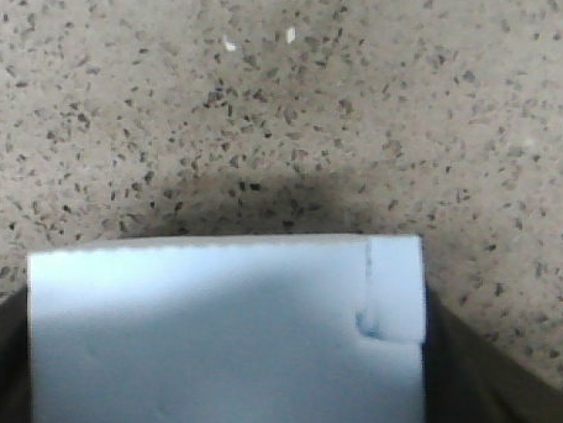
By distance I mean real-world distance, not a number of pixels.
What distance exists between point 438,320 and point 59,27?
0.378 ft

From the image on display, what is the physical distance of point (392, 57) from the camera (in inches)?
6.02

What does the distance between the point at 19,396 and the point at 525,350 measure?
0.116 meters

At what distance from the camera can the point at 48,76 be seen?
14.9cm

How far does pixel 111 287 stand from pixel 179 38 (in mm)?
84

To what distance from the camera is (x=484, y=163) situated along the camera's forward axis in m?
0.153

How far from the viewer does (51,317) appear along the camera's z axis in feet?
0.288

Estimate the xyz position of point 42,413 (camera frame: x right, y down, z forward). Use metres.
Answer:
(-0.035, 0.029, 0.088)

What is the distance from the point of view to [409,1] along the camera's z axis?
0.154 metres

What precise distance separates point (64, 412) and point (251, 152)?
0.080 metres

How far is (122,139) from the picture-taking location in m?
0.150

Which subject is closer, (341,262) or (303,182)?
(341,262)

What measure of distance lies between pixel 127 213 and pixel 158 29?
47mm

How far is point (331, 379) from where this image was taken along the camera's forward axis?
0.296 ft

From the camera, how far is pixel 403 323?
0.092m

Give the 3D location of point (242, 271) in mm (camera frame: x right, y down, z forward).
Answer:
(-6, 9, 89)

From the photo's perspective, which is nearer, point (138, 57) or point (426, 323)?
point (426, 323)

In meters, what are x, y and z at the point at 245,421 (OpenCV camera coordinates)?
(-0.005, 0.030, 0.089)

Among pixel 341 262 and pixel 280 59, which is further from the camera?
pixel 280 59

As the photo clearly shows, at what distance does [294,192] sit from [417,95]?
39mm

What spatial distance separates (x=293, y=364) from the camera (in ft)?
0.294
